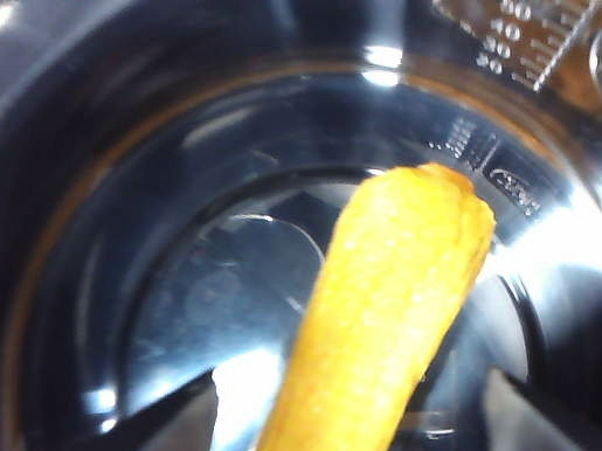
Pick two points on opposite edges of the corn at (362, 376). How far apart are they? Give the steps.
True size ≈ 3.1 cm
Edges: (292, 349), (410, 395)
Apparent size = √((410 - 292)² + (395 - 349)²) = 127 px
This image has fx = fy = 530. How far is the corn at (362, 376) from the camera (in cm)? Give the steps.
Distance = focal length × true size / apparent size = 530 × 3.1 / 127 = 12.9 cm
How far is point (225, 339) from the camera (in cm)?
17.1
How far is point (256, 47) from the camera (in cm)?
13.6
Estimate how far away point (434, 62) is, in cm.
13.9
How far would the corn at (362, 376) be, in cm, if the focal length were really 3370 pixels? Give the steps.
Distance = focal length × true size / apparent size = 3370 × 3.1 / 127 = 82.3 cm
